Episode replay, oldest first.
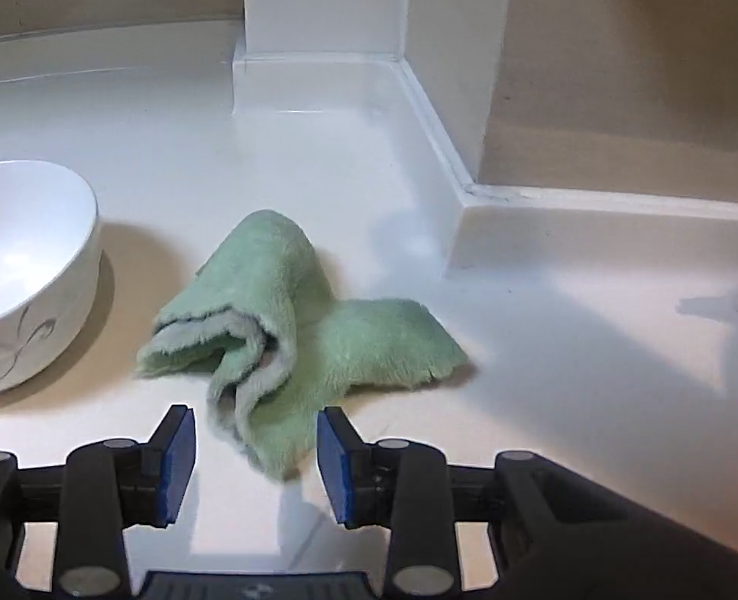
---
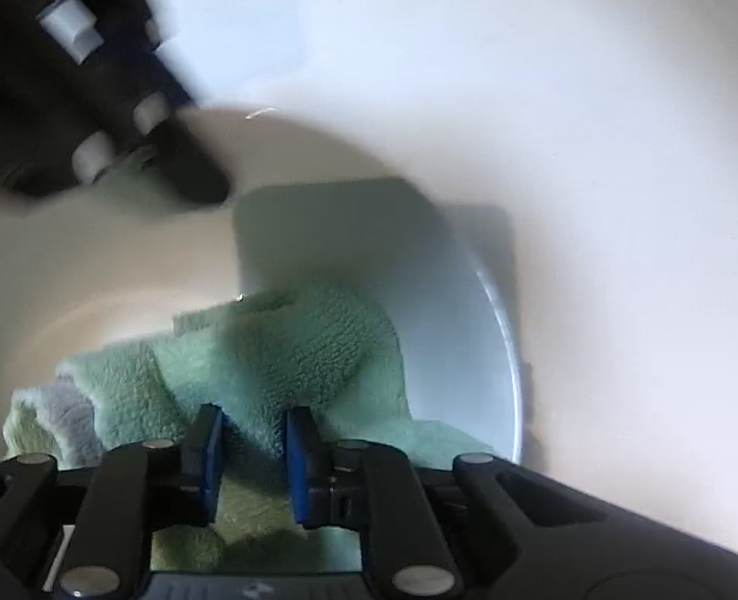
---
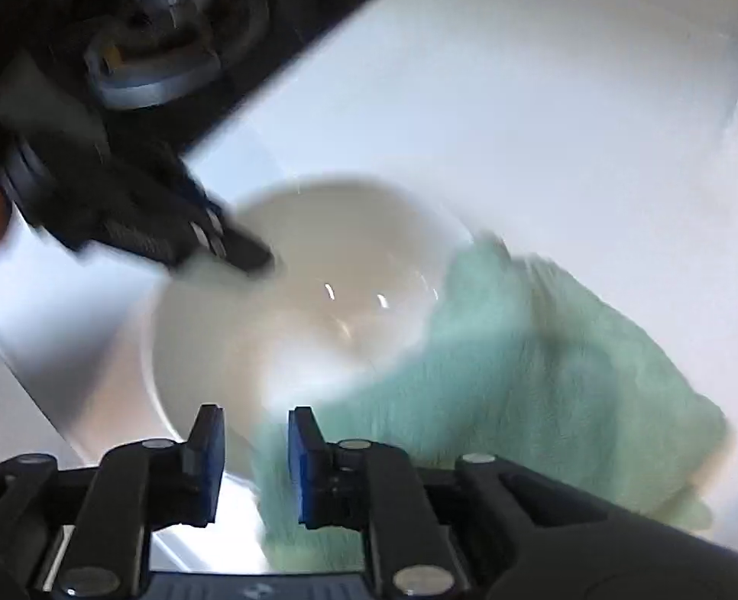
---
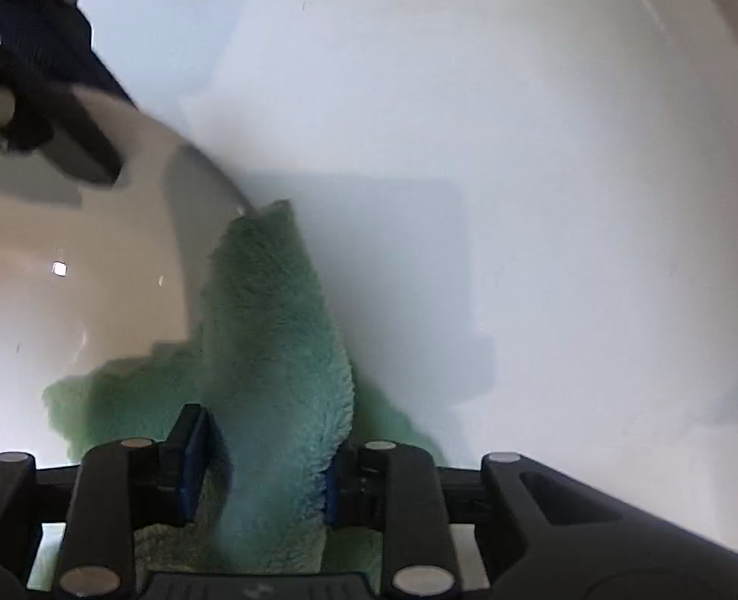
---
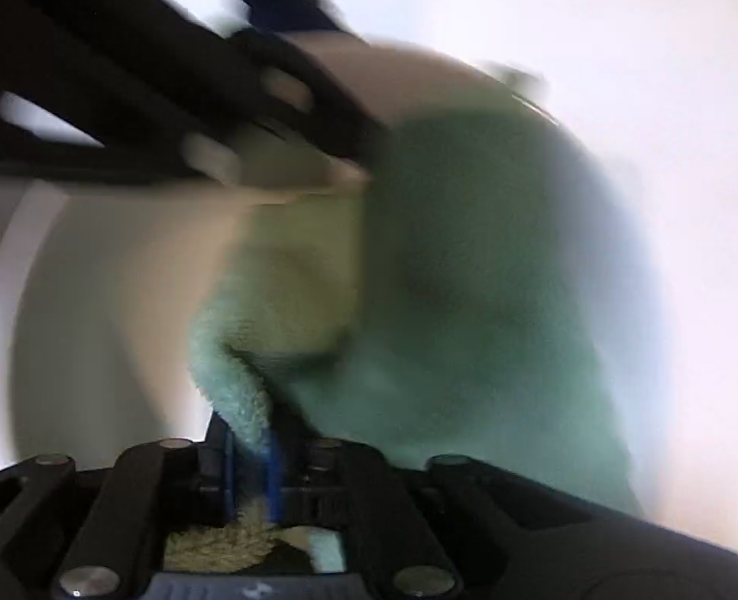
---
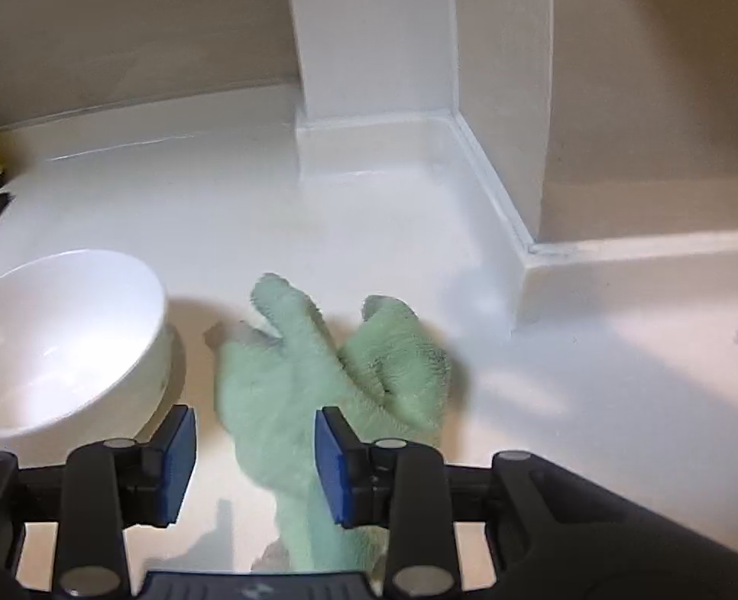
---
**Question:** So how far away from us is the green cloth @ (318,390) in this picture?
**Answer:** 10.5 in

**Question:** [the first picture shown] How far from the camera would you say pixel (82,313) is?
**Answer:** 10.3 in

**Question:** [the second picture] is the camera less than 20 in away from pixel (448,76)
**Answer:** Yes

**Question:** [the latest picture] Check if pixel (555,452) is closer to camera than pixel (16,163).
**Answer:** Yes

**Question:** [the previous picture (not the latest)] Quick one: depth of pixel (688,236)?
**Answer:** 9.2 in

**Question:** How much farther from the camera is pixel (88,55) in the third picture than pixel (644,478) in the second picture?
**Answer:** 9.2 in

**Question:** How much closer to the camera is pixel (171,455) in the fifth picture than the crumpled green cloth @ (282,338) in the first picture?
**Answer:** 5.5 in

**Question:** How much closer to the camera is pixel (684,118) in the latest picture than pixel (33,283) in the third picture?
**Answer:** 3.0 in

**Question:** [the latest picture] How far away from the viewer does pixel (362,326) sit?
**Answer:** 12.6 in

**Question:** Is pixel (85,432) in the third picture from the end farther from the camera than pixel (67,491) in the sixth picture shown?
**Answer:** Yes

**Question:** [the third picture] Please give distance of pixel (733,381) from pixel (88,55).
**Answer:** 24.0 in

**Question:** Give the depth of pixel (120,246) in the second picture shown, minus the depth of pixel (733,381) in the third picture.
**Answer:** -2.4 in

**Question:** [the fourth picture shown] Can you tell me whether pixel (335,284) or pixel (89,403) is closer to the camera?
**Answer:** Pixel (89,403)

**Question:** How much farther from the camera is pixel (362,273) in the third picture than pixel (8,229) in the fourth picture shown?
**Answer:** 5.1 in

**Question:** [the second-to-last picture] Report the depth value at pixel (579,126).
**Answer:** 9.4 in

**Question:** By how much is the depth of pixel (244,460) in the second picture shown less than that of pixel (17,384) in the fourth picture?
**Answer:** 1.7 in

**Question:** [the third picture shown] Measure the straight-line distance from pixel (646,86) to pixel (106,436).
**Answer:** 18.4 in

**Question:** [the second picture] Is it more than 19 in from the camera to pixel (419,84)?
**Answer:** No

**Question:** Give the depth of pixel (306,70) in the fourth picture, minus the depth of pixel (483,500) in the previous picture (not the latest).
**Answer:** 5.9 in

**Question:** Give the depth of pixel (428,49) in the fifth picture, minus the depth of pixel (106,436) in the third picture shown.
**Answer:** -2.6 in

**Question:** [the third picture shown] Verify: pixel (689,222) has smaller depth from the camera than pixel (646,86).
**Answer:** Yes

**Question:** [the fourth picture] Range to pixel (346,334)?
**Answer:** 8.3 in

